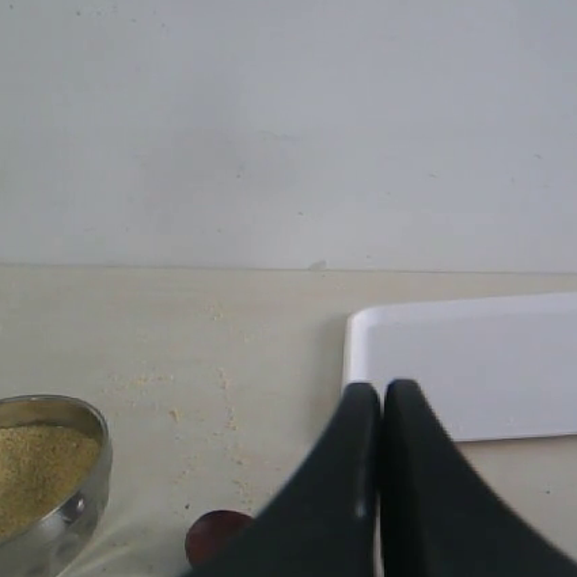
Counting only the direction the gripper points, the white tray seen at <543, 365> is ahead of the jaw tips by 36.5 centimeters.
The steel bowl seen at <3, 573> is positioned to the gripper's left.
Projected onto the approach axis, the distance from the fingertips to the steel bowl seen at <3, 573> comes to 14.6 centimeters.
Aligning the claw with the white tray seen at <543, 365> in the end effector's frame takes 13.0 centimeters right and 20.0 centimeters down.
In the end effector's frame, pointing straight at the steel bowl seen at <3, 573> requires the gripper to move down.
